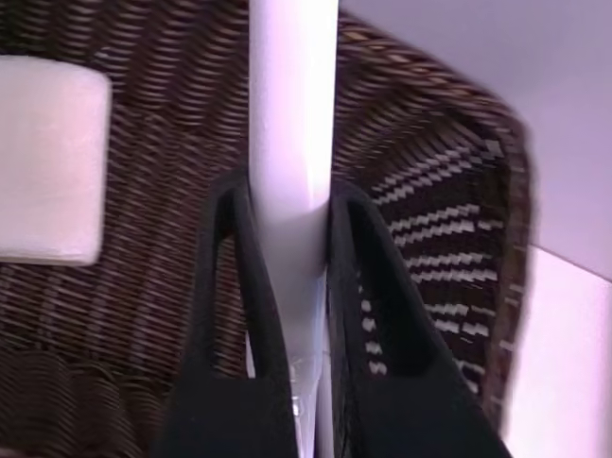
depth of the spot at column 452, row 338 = 276 mm
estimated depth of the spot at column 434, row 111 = 281 mm
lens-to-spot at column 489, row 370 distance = 256 mm
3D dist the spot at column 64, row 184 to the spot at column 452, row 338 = 186 mm
